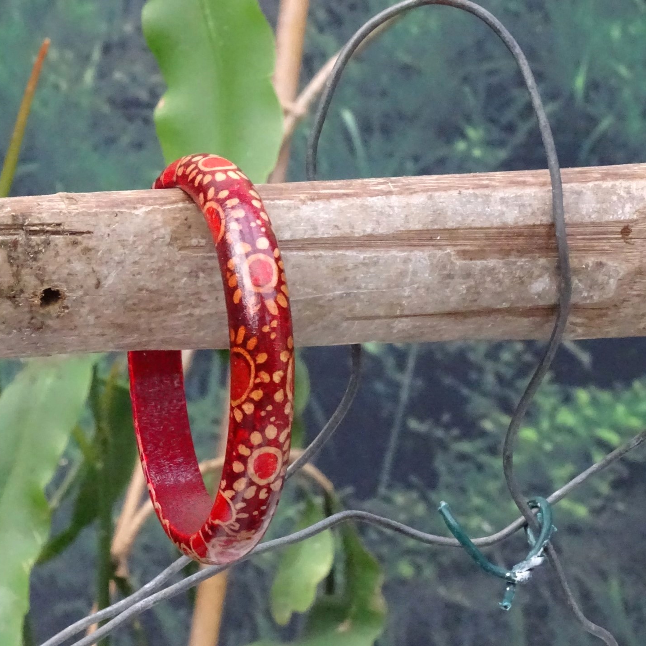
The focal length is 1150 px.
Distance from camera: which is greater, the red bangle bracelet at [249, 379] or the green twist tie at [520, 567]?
The green twist tie
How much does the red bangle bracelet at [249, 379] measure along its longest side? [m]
0.071 meters
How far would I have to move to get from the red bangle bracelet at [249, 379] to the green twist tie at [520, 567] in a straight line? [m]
0.075 meters
